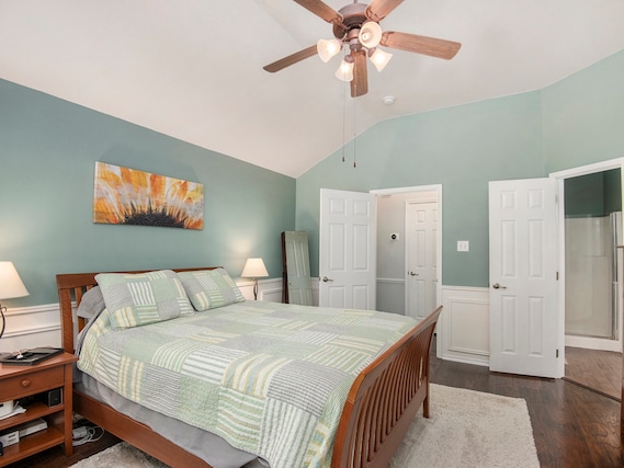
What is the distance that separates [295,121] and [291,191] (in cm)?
131

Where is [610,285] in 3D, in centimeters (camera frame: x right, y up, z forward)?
(368, -64, 414)

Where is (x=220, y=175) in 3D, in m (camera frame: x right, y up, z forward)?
(-1.04, 0.67, 3.89)

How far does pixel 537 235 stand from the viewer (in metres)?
3.43

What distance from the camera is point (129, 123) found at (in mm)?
2969

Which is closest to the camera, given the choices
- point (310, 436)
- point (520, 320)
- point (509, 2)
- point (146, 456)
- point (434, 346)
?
point (310, 436)

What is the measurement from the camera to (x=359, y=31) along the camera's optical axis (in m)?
1.92

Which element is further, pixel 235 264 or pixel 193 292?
pixel 235 264

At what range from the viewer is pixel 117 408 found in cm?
197

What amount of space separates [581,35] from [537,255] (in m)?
1.98

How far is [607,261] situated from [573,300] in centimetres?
62

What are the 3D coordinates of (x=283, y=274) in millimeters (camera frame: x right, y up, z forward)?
(-402, -573, 4798)

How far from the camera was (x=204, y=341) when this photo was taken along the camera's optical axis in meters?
1.96

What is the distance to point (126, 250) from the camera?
2.98 m

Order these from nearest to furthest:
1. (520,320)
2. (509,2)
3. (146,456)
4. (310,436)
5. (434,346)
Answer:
(310,436) < (146,456) < (509,2) < (520,320) < (434,346)

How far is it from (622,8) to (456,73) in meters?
1.25

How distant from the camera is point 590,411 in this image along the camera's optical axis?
8.64ft

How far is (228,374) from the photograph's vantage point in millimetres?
1568

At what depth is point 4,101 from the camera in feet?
7.43

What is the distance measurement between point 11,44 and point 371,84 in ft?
9.73

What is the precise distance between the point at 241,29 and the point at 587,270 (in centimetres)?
484

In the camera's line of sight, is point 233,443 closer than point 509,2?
Yes

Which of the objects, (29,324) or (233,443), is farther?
(29,324)
